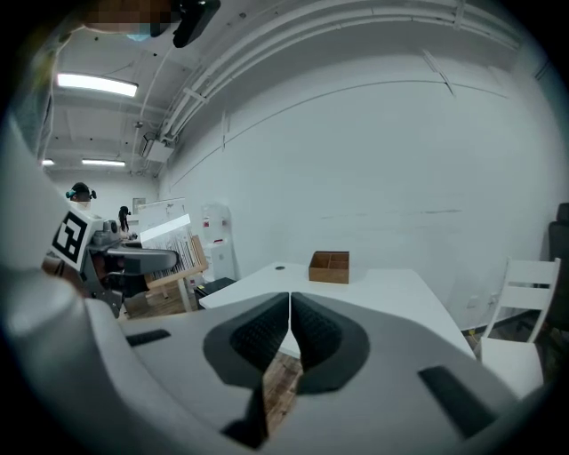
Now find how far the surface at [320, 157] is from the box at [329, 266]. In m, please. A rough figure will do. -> Measured point to point, the box at [329, 266] and the surface at [320, 157] are 0.78 m apart.
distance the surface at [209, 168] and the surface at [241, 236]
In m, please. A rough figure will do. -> As the crow flies, the surface at [209, 168] to the surface at [241, 236] is 1.16 m.
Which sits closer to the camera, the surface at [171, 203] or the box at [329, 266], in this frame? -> Looking at the surface at [171, 203] and the box at [329, 266], the camera sits closer to the surface at [171, 203].
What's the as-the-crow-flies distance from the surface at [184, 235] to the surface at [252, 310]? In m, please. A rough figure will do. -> Measured in 3D, the distance from the surface at [184, 235] to the surface at [252, 310] is 0.21 m.
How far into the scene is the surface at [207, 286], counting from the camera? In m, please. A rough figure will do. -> Relative to the camera, the surface at [207, 286] sits at a depth of 1.10 m.
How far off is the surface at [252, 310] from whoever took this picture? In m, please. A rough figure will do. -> The z-distance from the camera to the surface at [252, 310] is 0.07 m.
